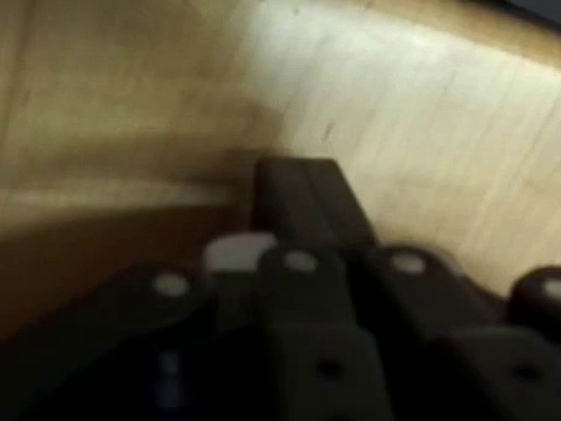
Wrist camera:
- What's the distance to the point at (402, 32) from the camera position (meters)?
- 0.177 meters
- Estimate how far the point at (161, 108) lies from the point at (250, 4) in the physical scene. (in meters)
- 0.025 meters
- What's the camera's distance to the point at (145, 176) (meters)?
- 0.171 meters
- Measure how far the point at (402, 32) and the point at (454, 45) are from each other. (in meters)
- 0.012 meters
